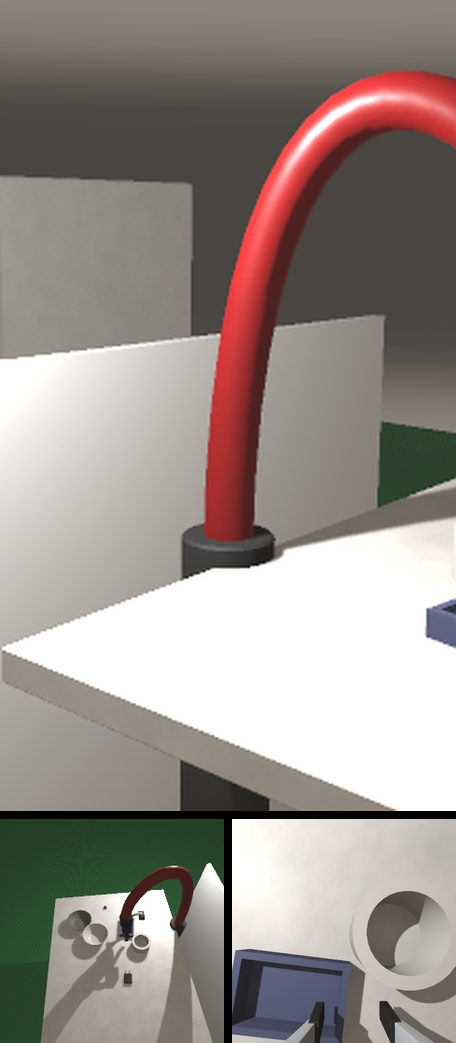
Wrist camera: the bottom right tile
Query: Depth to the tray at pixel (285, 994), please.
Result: I'd estimate 6.5 in.
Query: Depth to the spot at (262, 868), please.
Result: I'd estimate 6.9 in.
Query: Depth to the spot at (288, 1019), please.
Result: I'd estimate 6.4 in.
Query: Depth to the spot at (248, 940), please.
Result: I'd estimate 6.7 in.
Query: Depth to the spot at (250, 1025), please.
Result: I'd estimate 5.8 in.
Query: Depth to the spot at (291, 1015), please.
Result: I'd estimate 6.4 in.
